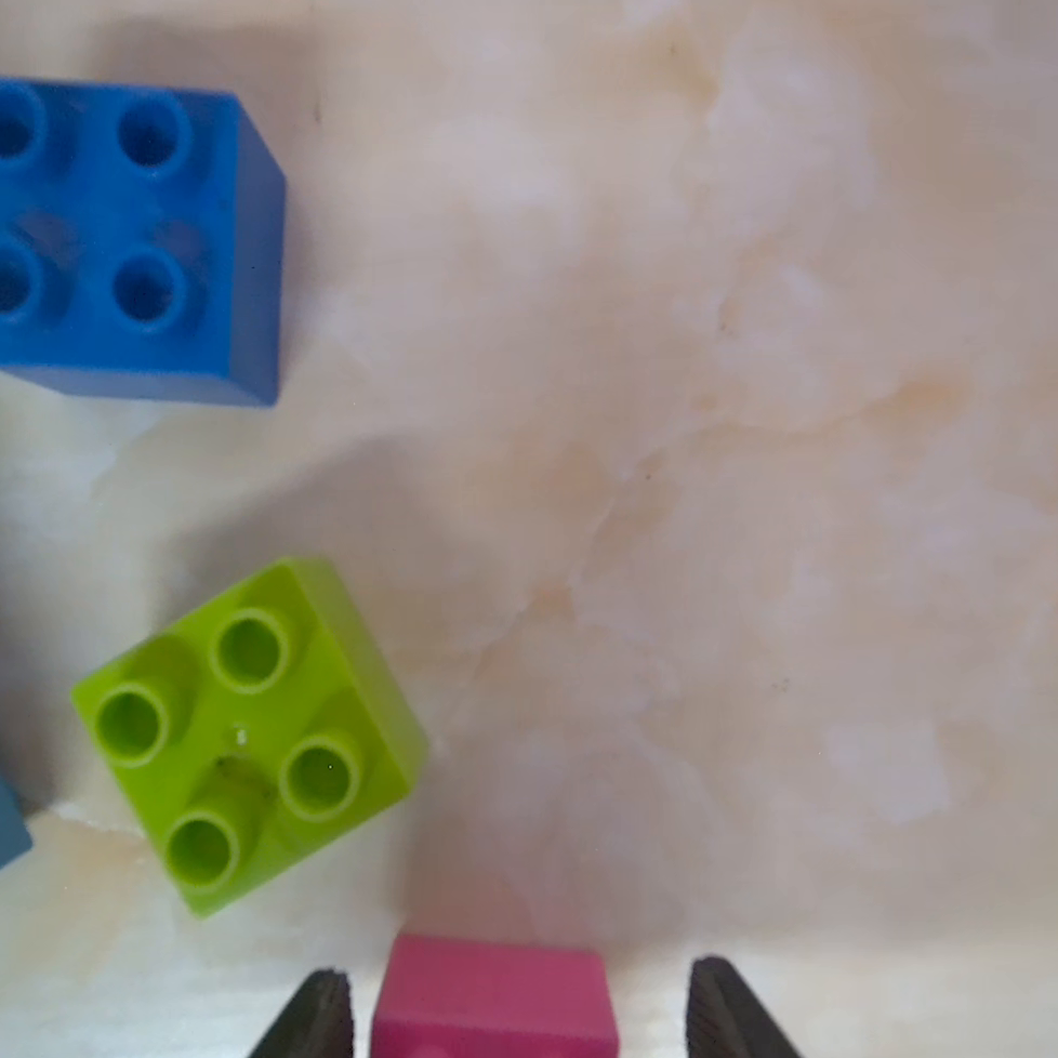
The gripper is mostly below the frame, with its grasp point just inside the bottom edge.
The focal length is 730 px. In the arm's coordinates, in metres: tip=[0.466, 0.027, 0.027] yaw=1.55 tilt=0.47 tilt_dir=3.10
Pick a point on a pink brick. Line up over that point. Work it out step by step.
Pink brick: at (494, 1037)
Going straight down, the gripper lands at: (523, 1009)
Error right in the picture ~ -0.003 m
Error up in the picture ~ -0.002 m
Picture right, in the arm's axes = (cos(yaw), sin(yaw)) = (cos(1.55), sin(1.55)) = (0.021, 1.000)
Picture up, in the arm's axes = (-sin(yaw), cos(yaw)) = (-1.000, 0.021)
Move = error right * picture right + error up * picture up = -0.003 * (0.021, 1.000) + (-0.002) * (-1.000, 0.021) = (0.002, -0.003) m
Goal = tip + move = (0.466, 0.027) + (0.002, -0.003) = (0.468, 0.024) m
Distance to move = sqrt(0.002**2 + (-0.003)**2) = 0.004 m
Lined up to begin with (within 0.02 m)? 0.004 < 0.02, so yes
